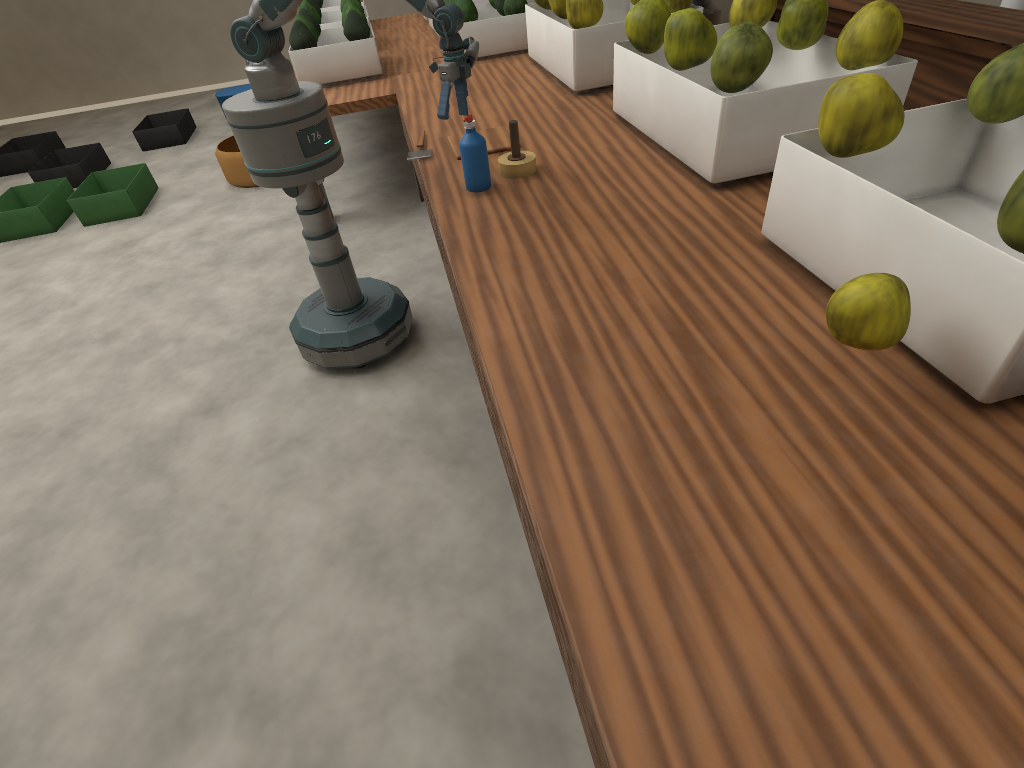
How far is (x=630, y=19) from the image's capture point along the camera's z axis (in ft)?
6.721

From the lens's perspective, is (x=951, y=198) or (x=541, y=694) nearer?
(x=541, y=694)

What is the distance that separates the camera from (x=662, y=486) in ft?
3.108

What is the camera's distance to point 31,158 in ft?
16.621

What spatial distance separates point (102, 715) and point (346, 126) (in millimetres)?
4931

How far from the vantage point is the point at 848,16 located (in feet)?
8.709

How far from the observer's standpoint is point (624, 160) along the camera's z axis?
2.009 meters

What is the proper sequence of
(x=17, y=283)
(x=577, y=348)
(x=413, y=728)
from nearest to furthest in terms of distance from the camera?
(x=577, y=348) → (x=413, y=728) → (x=17, y=283)

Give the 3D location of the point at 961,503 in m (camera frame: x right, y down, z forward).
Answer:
(0.692, 0.184, 0.867)

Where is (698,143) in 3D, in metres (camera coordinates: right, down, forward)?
(0.583, -0.752, 1.763)

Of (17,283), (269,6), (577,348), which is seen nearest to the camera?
(577,348)

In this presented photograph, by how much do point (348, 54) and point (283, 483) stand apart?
2.768 m

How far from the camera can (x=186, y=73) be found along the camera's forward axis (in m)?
6.962

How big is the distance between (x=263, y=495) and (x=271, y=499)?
0.041 metres

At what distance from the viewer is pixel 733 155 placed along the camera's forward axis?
5.564 feet

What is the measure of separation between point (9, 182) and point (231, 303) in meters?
3.770

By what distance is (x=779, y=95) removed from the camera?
63.40 inches

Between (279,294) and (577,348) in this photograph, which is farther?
(279,294)

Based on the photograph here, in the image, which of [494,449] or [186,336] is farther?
[186,336]

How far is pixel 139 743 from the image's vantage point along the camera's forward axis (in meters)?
1.424

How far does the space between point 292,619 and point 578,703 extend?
1.019 meters

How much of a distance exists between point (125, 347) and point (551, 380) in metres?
2.577

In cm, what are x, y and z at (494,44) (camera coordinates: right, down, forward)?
(-11.2, -216.4, 359.1)
